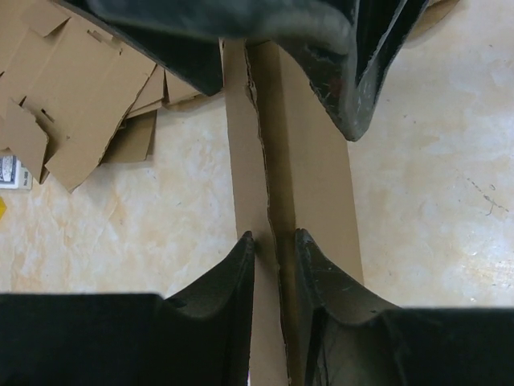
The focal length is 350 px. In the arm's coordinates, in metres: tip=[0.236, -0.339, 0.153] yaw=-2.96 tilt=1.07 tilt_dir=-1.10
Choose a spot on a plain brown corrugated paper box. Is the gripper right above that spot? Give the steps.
Plain brown corrugated paper box: at (291, 174)
Going straight down, the gripper lands at: (277, 238)
Offset right in the picture ≈ 0.009 m
Offset up in the picture ≈ 0.026 m
Picture right, in the arm's axes = (cos(yaw), sin(yaw)) = (cos(-2.96), sin(-2.96)) = (-0.984, -0.181)
Picture up, in the arm's axes = (-sin(yaw), cos(yaw)) = (0.181, -0.984)
Move = offset right * picture right + offset up * picture up = 0.009 * (-0.984, -0.181) + 0.026 * (0.181, -0.984) = (-0.004, -0.027) m
Goal = tip + move = (0.236, -0.339) + (-0.004, -0.027) = (0.232, -0.366) m
Distance to move = sqrt((-0.004)^2 + (-0.027)^2) = 0.027 m
Lined up (within 0.02 m)? 0.027 >= 0.02, so no
